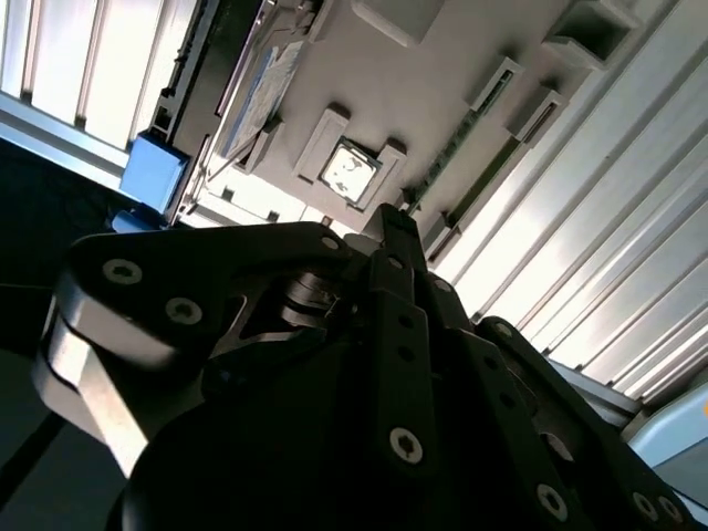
In the depth comparison of the point at (20, 252) and the point at (281, 30), the closer one is the point at (281, 30).
Along the camera's viewing axis, the point at (330, 261) is 113 mm out.
For the point at (151, 91) versus the point at (149, 260), closer to the camera is the point at (149, 260).
Of the point at (446, 248) and the point at (500, 312), the one sitting further away is the point at (500, 312).
Straight-line distance, the point at (149, 260) to the point at (446, 248): 269 mm.
